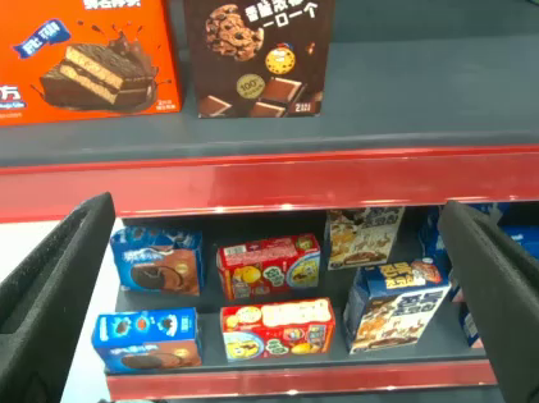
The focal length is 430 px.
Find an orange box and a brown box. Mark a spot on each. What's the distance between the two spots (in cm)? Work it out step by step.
Orange box: pixel (17, 62), depth ≈ 27.2 cm
Brown box: pixel (259, 40), depth ≈ 25.5 cm
Gap across the image ≈ 15.5 cm
Depth gap = 27.2 − 25.5 = 1.7 cm
Straight-line distance = √(gap across the image² + depth gap²) = √(15.5² + 1.7²) = 15.6 cm
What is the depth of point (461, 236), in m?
0.115
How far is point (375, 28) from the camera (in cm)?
37.1
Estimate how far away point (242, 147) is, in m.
0.281
